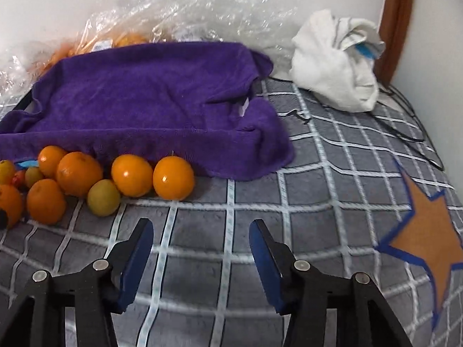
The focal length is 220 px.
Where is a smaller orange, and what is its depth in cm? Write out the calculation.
Location: (174, 177)
Endpoints: (173, 156), (173, 200)
Apparent span = 200 - 156 = 44 px
Real span ≈ 3.2 cm
Depth = focal length × real span / apparent span = 220 × 3.2 / 44 = 16.0 cm
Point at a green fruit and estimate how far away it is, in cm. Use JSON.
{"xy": [104, 198], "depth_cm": 15.1}
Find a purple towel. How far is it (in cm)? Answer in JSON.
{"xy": [153, 101], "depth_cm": 24.0}
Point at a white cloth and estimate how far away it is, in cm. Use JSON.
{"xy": [329, 65], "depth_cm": 20.0}
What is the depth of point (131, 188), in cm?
15.8
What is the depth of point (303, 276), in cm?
6.7
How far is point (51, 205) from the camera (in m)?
0.143
